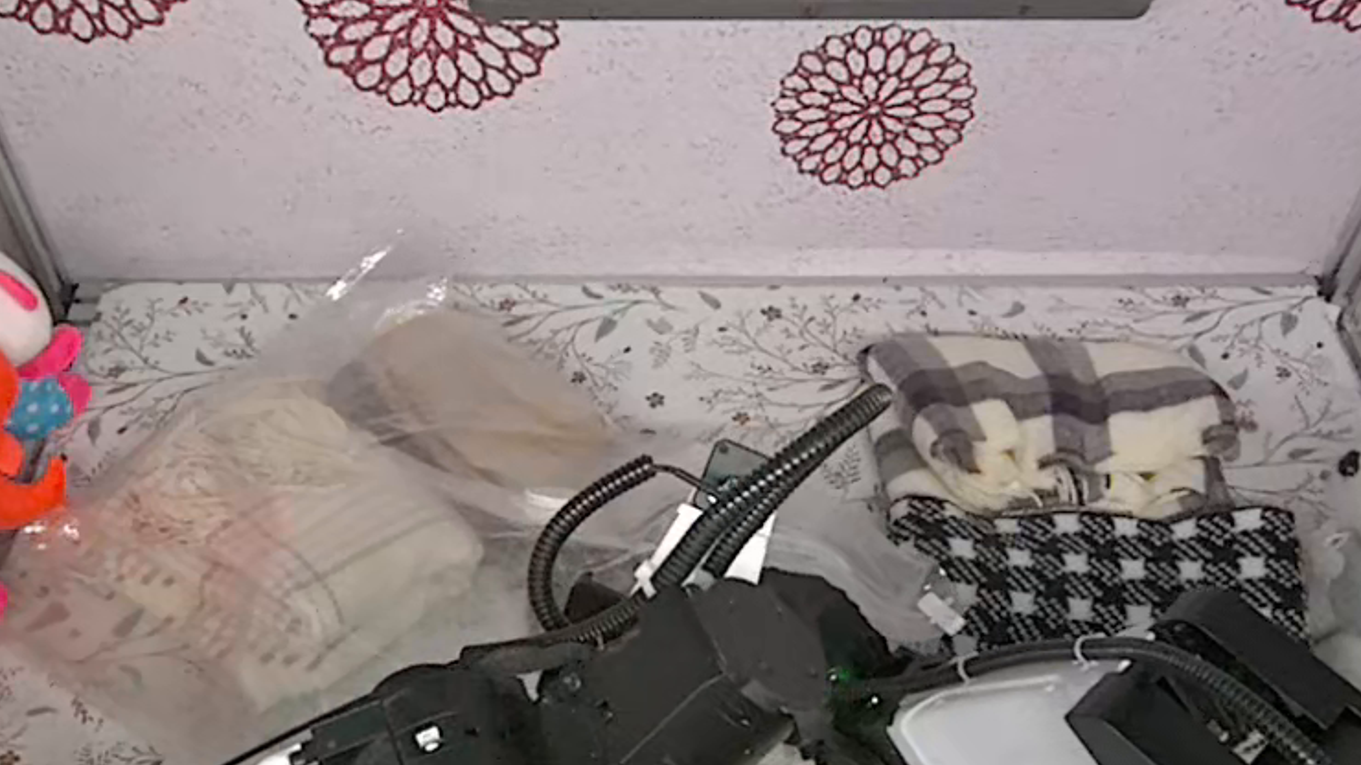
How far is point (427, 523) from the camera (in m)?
0.980
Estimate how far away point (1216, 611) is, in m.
0.576
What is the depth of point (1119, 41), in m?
1.098
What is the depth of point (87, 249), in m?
1.252
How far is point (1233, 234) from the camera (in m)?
1.255
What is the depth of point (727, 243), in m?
1.257
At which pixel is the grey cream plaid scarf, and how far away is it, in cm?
(1093, 425), 105.9 cm
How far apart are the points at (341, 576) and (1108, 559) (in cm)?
54.3
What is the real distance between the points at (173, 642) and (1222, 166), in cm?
94.4
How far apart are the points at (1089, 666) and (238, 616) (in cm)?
59.4
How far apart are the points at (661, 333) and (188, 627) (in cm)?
46.7
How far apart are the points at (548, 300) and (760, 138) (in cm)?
23.6
